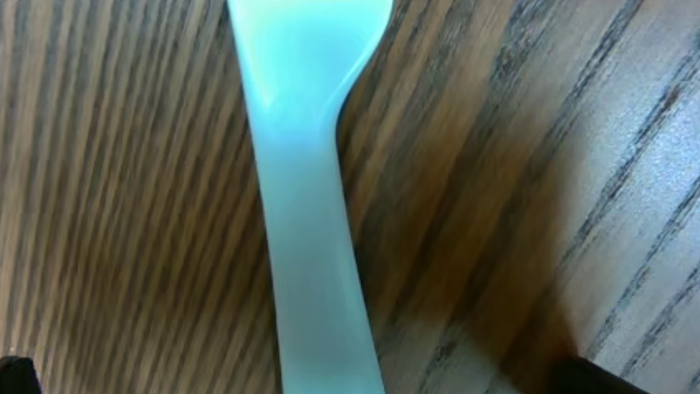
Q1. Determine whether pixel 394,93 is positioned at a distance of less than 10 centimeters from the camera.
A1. Yes

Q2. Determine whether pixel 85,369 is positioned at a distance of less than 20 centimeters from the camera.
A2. Yes

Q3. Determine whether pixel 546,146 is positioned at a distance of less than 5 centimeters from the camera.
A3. No

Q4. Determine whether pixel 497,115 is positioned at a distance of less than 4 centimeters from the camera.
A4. No

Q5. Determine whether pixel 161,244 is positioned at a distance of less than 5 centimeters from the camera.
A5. No

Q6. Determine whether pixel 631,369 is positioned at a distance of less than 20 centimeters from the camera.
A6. Yes

